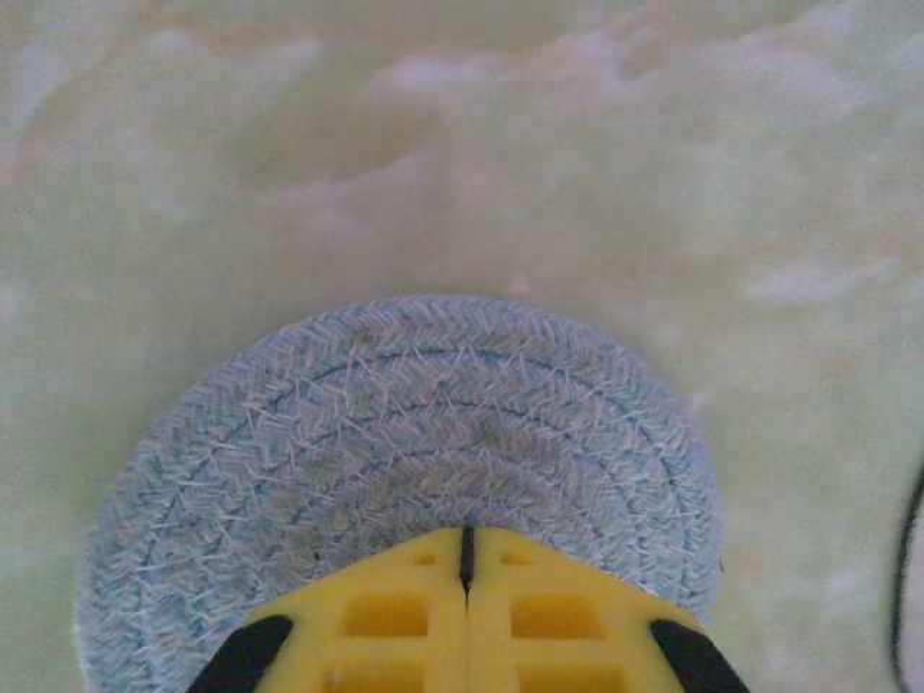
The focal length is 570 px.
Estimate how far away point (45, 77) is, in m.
0.072
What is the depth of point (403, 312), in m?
0.086
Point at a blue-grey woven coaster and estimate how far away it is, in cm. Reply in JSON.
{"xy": [377, 425], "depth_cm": 9.0}
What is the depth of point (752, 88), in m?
0.089
